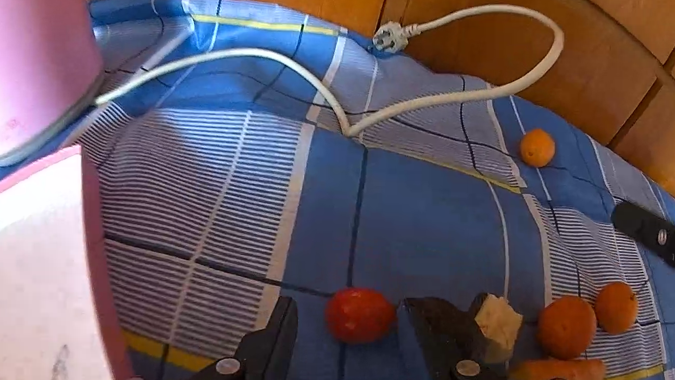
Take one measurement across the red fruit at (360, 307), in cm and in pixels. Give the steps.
True span ≈ 2.4 cm
Edges: (360, 288), (360, 343)
Span in pixels = 343 - 288 = 55 px
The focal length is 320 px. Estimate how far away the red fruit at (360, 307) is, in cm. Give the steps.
Depth = focal length × true span / span in pixels = 320 × 2.4 / 55 = 14.0 cm
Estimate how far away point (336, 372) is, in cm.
13.1
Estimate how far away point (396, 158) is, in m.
0.197
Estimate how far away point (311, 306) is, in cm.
14.5
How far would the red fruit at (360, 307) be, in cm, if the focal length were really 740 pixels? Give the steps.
Depth = focal length × true span / span in pixels = 740 × 2.4 / 55 = 32.3 cm
